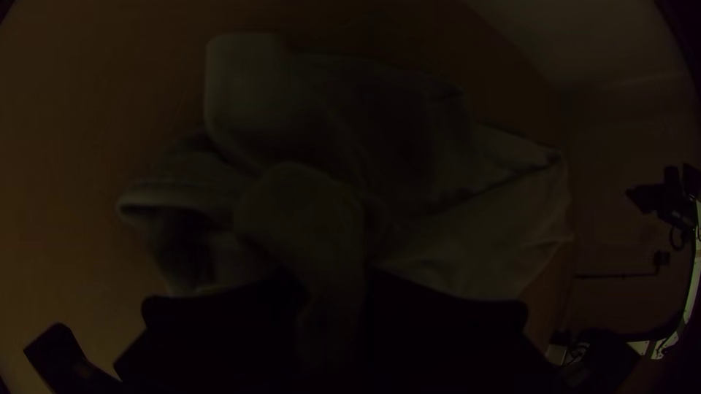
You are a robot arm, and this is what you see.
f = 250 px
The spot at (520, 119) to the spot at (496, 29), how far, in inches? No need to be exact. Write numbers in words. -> Seven inches
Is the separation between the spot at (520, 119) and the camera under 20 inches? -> Yep
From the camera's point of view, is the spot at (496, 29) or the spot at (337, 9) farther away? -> The spot at (496, 29)
